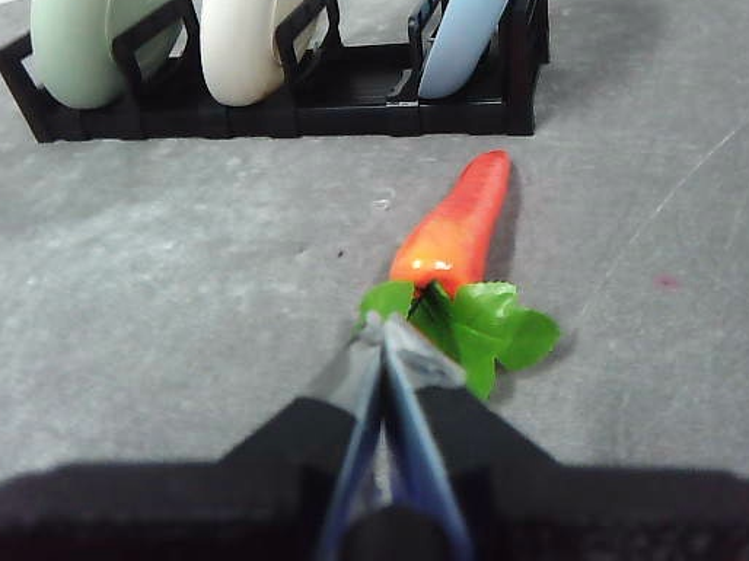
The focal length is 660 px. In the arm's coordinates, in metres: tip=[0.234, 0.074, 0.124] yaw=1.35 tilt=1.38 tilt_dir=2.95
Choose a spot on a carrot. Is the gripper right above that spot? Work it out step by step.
Carrot: pixel (446, 248)
Where the gripper would land: below the picture
Offset right in the picture ≈ 0.017 m
Offset up in the picture ≈ 0.132 m
Picture right, in the arm's axes = (cos(yaw), sin(yaw)) = (cos(1.35), sin(1.35)) = (0.219, 0.976)
Picture up, in the arm's axes = (-sin(yaw), cos(yaw)) = (-0.976, 0.219)
Move = offset right · picture right + offset up · picture up = 0.017 · (0.219, 0.976) + 0.132 · (-0.976, 0.219) = (-0.125, 0.045) m
New position = tip + move = (0.234, 0.074) + (-0.125, 0.045) = (0.109, 0.119) m
Distance to move = √((-0.125)² + 0.045²) = 0.133 m
Lined up (within 0.02 m)? 0.133 ≥ 0.02, so no
